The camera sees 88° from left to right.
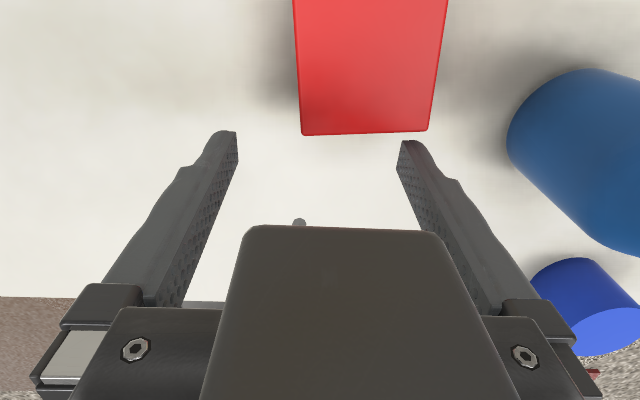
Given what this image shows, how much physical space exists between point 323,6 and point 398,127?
6.0 cm

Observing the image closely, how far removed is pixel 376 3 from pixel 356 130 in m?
0.051

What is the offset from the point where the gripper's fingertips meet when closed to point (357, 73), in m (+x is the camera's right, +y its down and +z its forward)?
(0.016, -0.029, -0.027)

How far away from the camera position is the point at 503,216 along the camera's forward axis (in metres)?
0.247

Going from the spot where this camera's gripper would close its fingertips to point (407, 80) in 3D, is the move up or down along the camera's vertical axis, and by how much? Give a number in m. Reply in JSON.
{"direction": "up", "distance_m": 0.026}

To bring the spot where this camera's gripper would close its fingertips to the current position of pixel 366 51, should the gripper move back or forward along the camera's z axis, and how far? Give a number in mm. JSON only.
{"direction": "back", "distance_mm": 32}

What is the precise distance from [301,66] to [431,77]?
0.182ft

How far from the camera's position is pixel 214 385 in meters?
0.031

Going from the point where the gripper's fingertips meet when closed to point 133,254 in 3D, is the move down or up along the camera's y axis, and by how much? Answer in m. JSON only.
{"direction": "down", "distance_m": 0.039}

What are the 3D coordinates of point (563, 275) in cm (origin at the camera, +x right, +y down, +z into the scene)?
(19.4, 6.0, 26.4)

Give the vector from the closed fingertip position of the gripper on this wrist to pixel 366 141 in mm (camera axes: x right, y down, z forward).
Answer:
(30, -13, 45)

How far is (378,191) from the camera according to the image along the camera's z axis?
23.3 centimetres

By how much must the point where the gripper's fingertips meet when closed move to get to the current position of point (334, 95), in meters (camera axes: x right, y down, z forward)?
(0.007, -0.021, -0.022)

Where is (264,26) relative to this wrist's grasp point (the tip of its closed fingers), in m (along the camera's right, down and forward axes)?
(-0.029, -0.066, 0.007)

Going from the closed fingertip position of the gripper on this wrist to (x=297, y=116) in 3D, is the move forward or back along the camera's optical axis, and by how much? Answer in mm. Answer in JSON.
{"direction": "forward", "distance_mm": 35}

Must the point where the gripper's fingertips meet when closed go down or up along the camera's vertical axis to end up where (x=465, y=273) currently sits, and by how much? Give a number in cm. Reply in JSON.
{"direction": "down", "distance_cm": 4.6}

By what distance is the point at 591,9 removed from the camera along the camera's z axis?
173 mm

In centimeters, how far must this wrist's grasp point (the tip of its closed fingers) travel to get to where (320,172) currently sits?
5.7

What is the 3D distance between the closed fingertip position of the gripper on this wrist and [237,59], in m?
0.071

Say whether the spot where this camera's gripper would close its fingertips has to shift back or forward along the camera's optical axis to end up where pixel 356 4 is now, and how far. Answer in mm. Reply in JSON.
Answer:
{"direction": "back", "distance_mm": 41}
